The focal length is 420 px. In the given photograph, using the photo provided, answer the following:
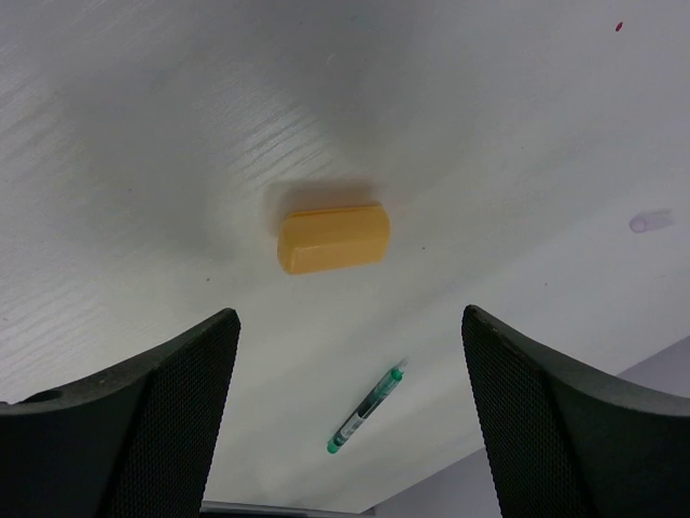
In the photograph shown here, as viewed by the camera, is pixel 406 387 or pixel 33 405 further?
pixel 406 387

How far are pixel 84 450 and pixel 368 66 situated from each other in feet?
0.375

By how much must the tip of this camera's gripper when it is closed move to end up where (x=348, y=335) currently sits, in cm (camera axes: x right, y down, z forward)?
(0.0, 2.2, 8.3)

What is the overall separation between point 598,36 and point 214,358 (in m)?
0.167

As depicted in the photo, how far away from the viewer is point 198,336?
11.3 centimetres

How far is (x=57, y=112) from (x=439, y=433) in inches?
17.54

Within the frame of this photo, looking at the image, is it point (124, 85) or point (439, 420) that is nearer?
point (124, 85)

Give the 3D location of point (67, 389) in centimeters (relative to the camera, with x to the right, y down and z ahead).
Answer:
(-5.5, 2.5, 8.1)

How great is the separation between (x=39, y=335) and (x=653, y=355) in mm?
724

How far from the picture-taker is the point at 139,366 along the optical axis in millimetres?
93

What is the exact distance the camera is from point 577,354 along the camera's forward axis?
0.424m

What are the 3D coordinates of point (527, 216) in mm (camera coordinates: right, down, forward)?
(88, -22, 211)

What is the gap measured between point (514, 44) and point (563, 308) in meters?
0.235

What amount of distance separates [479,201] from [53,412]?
0.556 feet

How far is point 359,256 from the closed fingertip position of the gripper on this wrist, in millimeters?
23

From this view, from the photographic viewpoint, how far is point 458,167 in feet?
0.551

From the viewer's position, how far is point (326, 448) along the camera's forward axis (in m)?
0.356

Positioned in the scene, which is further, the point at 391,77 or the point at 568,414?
the point at 391,77

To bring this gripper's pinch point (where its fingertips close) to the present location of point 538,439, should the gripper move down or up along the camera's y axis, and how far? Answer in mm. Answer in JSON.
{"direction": "down", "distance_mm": 18}

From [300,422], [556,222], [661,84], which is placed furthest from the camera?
[300,422]

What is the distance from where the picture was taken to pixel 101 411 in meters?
0.069

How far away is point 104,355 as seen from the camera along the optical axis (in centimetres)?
17.4

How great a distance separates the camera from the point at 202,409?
113mm

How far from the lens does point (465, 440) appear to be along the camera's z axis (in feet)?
1.710

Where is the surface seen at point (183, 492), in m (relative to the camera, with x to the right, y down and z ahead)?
(-0.040, 0.056, 0.101)

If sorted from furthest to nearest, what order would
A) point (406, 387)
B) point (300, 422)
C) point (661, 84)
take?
point (406, 387) → point (300, 422) → point (661, 84)

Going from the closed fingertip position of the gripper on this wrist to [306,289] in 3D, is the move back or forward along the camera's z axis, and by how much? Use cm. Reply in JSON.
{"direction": "forward", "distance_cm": 4.0}
